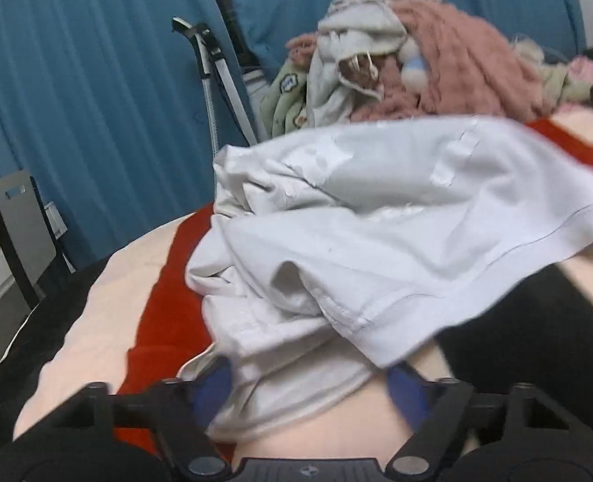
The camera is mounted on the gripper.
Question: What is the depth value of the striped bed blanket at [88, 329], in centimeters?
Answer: 28.4 cm

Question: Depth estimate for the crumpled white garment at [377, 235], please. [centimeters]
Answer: 21.3 cm

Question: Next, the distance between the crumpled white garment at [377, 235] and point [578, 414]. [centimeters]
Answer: 15.3 cm

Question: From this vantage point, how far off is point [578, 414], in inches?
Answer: 3.7 in

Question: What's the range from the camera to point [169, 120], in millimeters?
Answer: 1298 mm

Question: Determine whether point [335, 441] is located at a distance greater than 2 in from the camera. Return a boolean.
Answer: true

